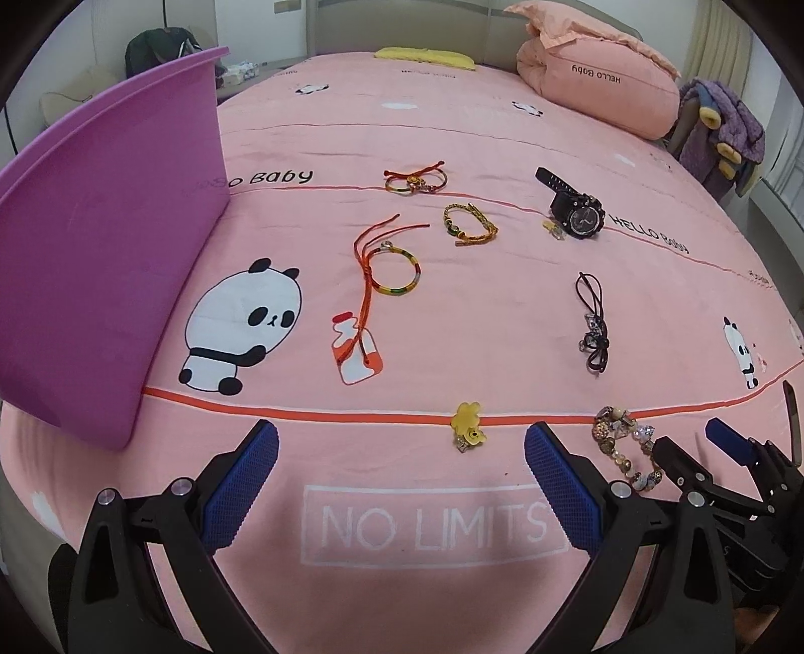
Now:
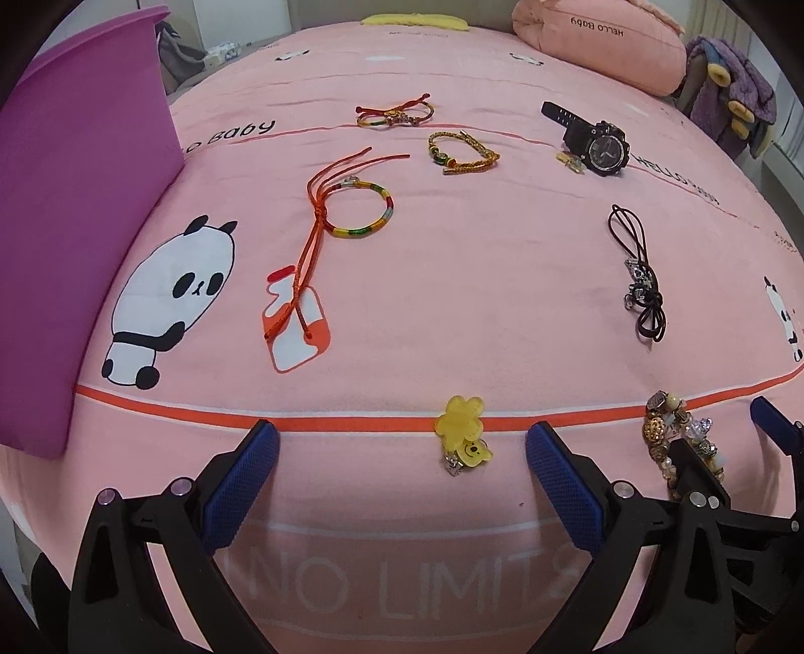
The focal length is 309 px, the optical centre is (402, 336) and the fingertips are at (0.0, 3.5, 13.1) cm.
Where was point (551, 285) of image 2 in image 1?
[527, 334]
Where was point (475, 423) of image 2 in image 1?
[475, 418]
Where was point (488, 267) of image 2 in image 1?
[486, 321]
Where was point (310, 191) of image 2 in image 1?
[356, 252]
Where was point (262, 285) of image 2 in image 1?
[328, 324]
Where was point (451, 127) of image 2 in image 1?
[461, 196]
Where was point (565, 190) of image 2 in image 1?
[545, 257]
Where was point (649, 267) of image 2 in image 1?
[602, 320]
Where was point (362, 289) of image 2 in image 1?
[402, 332]
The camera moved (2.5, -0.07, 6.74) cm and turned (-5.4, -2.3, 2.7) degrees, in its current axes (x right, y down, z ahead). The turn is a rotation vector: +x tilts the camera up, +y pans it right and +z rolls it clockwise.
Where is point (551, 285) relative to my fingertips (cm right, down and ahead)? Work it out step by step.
In image 1: (527, 334)
Lens distortion: too large to triangulate
Depth ~ 13.8 cm
Right of the camera ~ 7.3 cm
Down from the camera ~ -2.5 cm
From the fingertips = (right, down, depth) - fingertips = (7.3, -2.5, 13.8) - (0.0, 3.5, 13.1) = (7.3, -6.0, 0.7) cm
Between the fingers? no
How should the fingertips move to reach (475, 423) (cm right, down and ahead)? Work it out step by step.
In image 1: (475, 418)
Lens distortion: too large to triangulate
Depth ~ 10.1 cm
Right of the camera ~ 2.5 cm
Down from the camera ~ 3.0 cm
From the fingertips = (right, down, depth) - fingertips = (2.5, 3.0, 10.1) - (0.0, 3.5, 13.1) = (2.5, -0.5, -3.0) cm
Between the fingers? maybe
